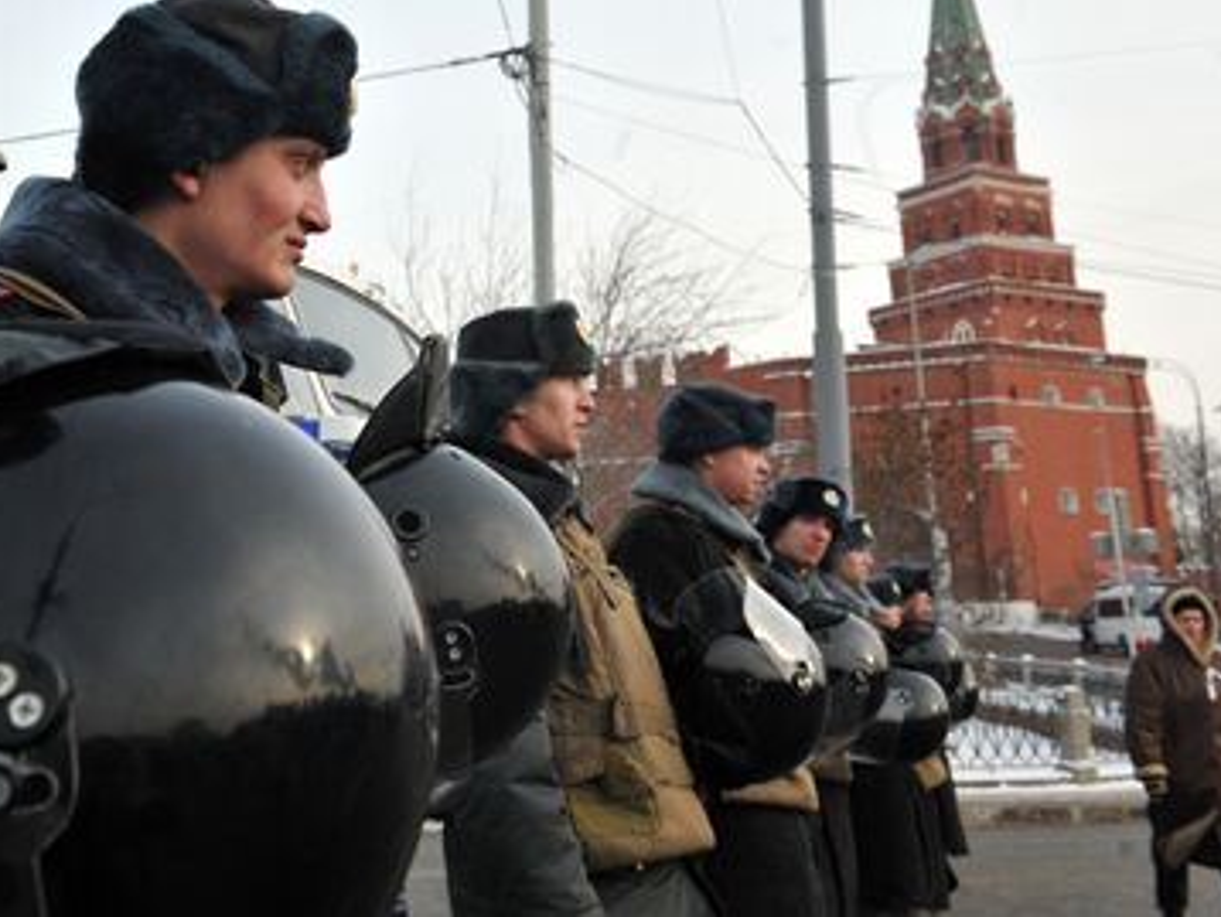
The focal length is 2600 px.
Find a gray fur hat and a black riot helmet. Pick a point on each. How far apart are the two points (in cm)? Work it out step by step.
Gray fur hat: pixel (206, 86), depth: about 250.1 cm
Black riot helmet: pixel (468, 567), depth: about 237.1 cm
Difference across the image: about 51.1 cm
Depth difference = 250.1 - 237.1 = 13.0 cm
Straight-line distance = sqrt(difference across the image^2 + depth difference^2) = sqrt(51.1^2 + 13.0^2) = 52.7 cm
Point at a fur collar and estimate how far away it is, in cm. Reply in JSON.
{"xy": [138, 277], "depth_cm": 239.0}
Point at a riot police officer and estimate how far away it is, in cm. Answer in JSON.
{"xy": [175, 189], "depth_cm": 253.0}
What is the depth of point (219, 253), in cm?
254.1
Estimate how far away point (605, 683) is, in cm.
344.5
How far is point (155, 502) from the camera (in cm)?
152.6
